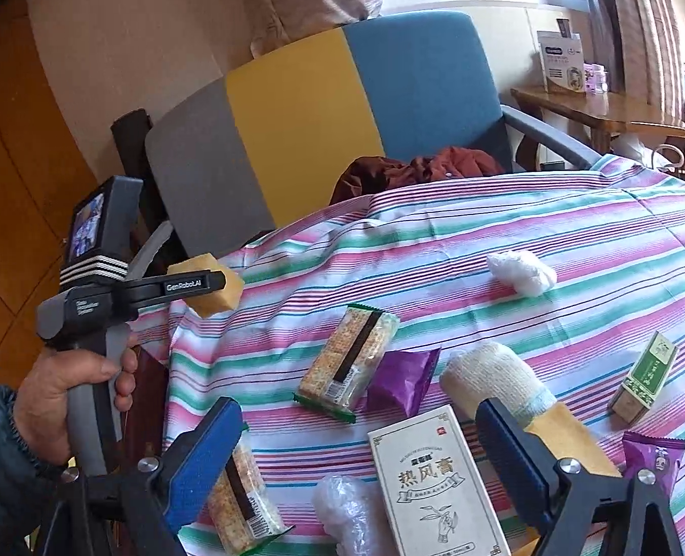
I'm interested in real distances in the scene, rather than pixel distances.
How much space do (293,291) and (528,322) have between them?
0.800 ft

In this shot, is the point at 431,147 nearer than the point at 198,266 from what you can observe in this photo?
No

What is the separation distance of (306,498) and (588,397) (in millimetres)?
223

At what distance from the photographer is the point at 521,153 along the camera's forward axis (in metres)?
1.034

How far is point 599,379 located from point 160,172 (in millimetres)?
1188

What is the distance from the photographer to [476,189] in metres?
0.384

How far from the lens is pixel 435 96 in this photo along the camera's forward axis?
0.721 m

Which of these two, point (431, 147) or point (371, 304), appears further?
point (431, 147)

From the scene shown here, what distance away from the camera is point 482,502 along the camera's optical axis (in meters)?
0.109

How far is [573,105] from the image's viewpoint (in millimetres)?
609

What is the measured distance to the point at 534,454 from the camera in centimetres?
6.5

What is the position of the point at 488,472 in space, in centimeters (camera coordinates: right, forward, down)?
(9.5, 15.7, 12.5)

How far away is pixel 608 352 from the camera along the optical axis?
0.590 ft

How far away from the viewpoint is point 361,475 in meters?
0.185

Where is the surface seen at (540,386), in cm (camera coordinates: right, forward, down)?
(12.5, 15.8, 6.6)

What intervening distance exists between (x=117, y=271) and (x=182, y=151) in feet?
2.903

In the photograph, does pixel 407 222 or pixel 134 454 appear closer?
pixel 134 454
